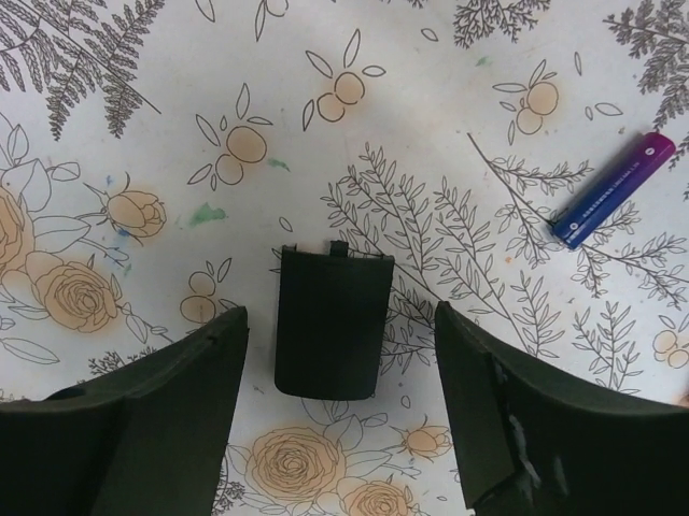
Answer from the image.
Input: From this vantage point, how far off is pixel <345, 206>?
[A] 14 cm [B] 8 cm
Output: [A] 14 cm
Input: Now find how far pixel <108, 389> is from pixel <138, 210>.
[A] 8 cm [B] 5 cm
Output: [A] 8 cm
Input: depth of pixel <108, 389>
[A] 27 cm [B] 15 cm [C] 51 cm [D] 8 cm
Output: [D] 8 cm
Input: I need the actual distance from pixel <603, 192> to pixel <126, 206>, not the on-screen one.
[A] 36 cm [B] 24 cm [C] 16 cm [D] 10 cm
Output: [C] 16 cm
